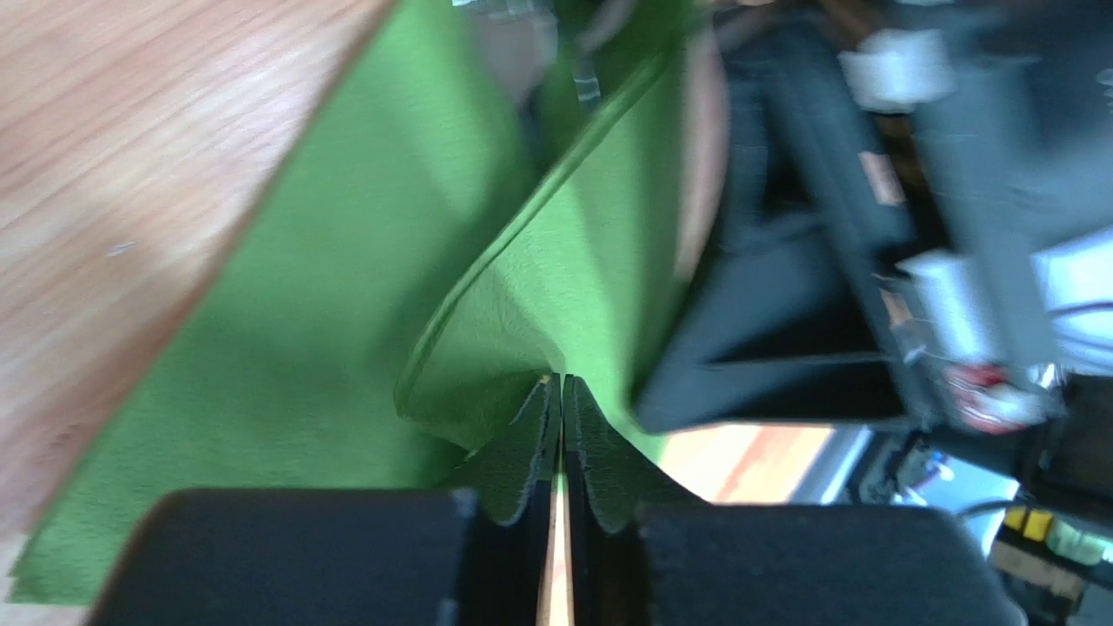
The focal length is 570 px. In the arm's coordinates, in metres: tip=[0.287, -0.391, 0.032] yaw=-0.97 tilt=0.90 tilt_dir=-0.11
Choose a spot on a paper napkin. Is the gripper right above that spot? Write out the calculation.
Paper napkin: at (327, 327)
Going straight down, the gripper lands at: (525, 373)
Gap right in the image ≈ -0.053 m
Gap up in the image ≈ 0.022 m
Image right, in the arm's axes = (cos(yaw), sin(yaw)) = (cos(-0.97), sin(-0.97)) = (0.565, -0.825)
Image up, in the arm's axes = (-sin(yaw), cos(yaw)) = (0.825, 0.565)
Move = gap right × image right + gap up × image up = -0.053 × (0.565, -0.825) + 0.022 × (0.825, 0.565) = (-0.012, 0.056) m
Goal = tip + move = (0.287, -0.391) + (-0.012, 0.056) = (0.275, -0.335) m
Length of the move = √((-0.012)² + 0.056²) = 0.057 m
Lined up (within 0.02 m)? 0.057 ≥ 0.02, so no
